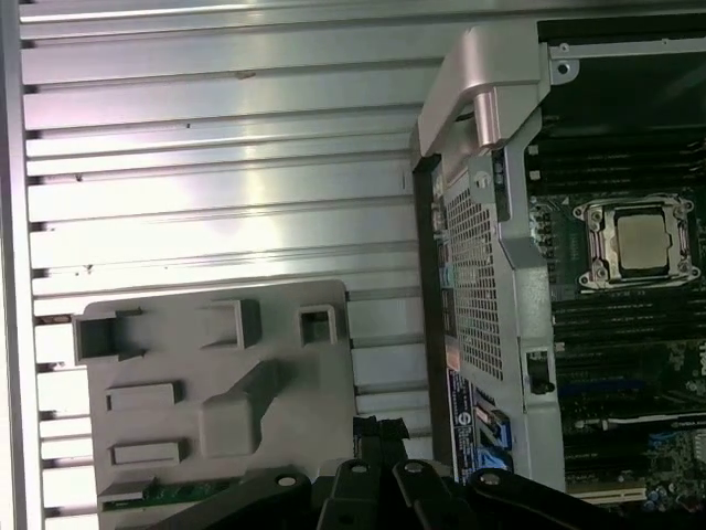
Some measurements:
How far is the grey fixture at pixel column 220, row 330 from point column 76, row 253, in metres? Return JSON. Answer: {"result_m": 0.141}
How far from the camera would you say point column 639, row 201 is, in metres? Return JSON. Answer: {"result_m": 0.357}
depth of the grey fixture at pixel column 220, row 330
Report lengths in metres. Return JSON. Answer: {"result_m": 0.359}
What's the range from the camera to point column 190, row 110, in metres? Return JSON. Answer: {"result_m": 0.373}
